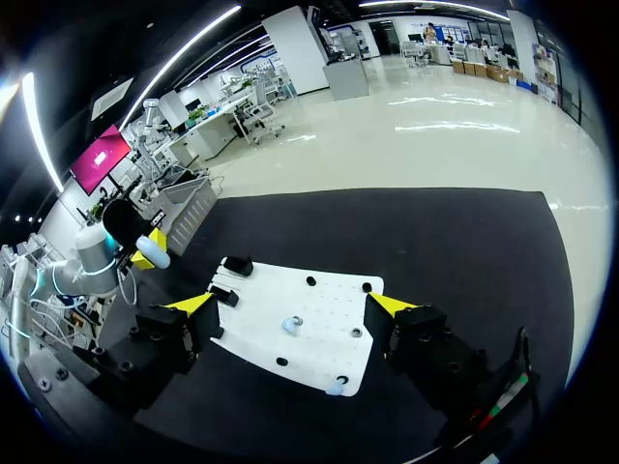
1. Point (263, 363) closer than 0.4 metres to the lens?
Yes
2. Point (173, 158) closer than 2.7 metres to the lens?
No
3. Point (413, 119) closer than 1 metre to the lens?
No
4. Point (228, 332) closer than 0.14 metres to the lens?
No
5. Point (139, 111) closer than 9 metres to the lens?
Yes
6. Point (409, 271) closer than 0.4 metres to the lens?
Yes
